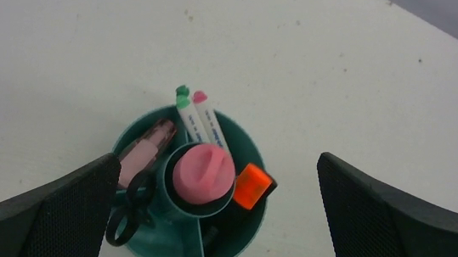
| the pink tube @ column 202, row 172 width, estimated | 5 centimeters. |
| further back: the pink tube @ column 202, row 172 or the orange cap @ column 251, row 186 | The orange cap. |
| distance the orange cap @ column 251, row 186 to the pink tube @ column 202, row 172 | 7 centimeters. |
